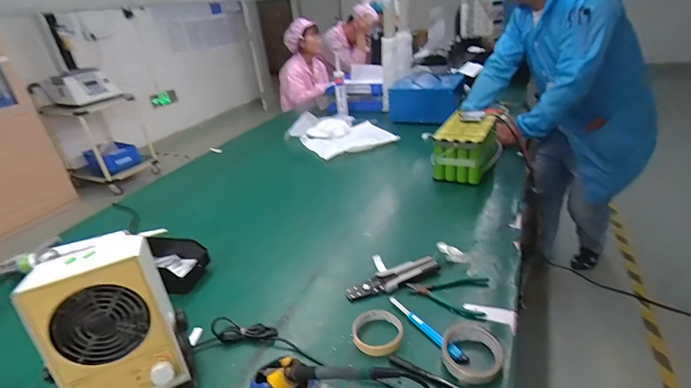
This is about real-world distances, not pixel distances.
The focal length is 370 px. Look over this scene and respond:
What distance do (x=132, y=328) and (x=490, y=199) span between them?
85.2 cm

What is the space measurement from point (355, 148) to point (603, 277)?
123.8 cm

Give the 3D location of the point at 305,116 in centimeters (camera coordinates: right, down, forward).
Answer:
(-17.8, -34.1, 162.2)

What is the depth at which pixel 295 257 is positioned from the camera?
0.823 m

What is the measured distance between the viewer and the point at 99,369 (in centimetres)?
49.0

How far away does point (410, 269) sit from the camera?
739 millimetres

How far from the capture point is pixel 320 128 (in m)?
1.421

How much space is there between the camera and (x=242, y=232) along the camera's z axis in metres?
0.884

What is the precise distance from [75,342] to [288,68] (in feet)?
6.372

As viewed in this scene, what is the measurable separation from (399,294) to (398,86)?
3.358ft

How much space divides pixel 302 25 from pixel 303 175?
1369 mm

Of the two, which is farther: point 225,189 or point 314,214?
point 225,189

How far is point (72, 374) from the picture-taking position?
475mm

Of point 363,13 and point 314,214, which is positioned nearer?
point 314,214

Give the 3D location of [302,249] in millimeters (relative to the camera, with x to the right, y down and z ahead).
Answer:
(-98, 125, 830)

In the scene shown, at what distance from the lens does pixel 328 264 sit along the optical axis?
80.8 centimetres

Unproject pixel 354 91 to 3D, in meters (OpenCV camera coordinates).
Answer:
(0.039, -0.471, 1.694)

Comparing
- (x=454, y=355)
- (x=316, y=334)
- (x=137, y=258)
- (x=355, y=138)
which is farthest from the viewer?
(x=355, y=138)

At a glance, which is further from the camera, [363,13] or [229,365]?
[363,13]

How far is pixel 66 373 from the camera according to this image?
472 mm

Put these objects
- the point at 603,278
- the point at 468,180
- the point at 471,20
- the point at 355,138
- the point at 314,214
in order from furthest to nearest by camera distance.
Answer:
the point at 471,20
the point at 603,278
the point at 355,138
the point at 468,180
the point at 314,214

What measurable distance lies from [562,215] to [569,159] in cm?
29.6

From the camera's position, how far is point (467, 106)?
135.1cm
